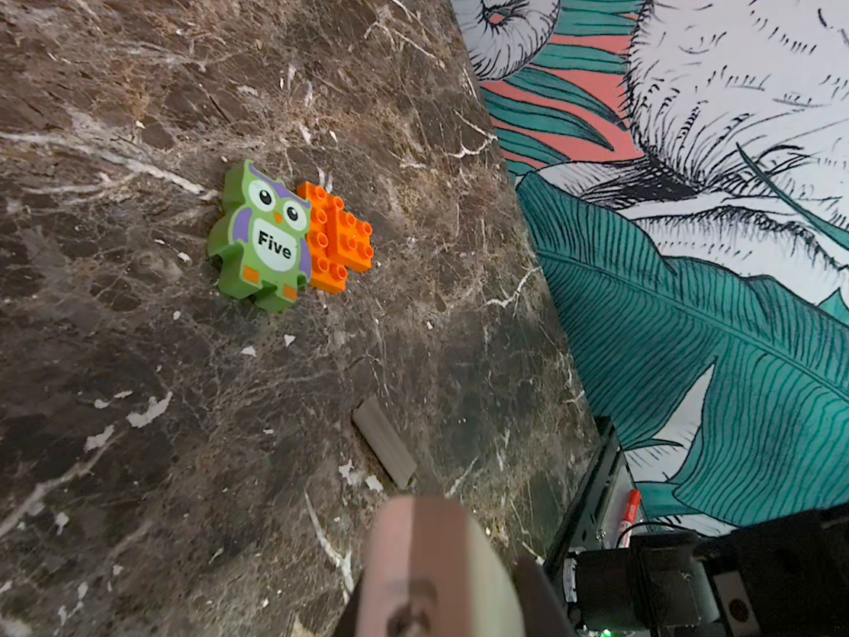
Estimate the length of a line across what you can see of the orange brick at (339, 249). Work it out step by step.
Actual size ≈ 6.2 cm
Endpoints: (331, 194), (346, 290)
Apparent size = √((346 - 331)² + (290 - 194)²) = 97 px
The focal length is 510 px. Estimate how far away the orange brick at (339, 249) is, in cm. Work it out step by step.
Distance from the camera = focal length · actual size / apparent size = 510 · 6.2 / 97 = 32.6 cm
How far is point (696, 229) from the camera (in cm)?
67.0
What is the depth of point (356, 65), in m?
0.443
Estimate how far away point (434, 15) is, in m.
0.636
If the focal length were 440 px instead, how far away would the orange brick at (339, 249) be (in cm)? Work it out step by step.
Distance from the camera = focal length · actual size / apparent size = 440 · 6.2 / 97 = 28.1 cm
